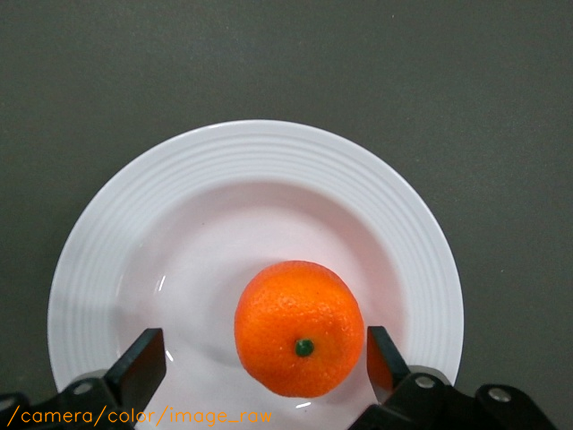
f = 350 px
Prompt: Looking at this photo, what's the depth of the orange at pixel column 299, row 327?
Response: Approx. 0.147 m

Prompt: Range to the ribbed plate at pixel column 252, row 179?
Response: Approx. 0.188 m

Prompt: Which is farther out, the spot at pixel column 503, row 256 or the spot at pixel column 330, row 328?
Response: The spot at pixel column 503, row 256

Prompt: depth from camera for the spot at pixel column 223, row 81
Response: Approx. 0.212 m

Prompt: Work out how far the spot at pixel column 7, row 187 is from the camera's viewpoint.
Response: Approx. 0.209 m

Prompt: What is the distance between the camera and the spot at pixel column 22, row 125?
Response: Approx. 0.209 m

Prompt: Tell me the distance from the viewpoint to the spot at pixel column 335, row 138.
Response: Approx. 0.184 m

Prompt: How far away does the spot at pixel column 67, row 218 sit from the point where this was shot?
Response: Approx. 0.211 m

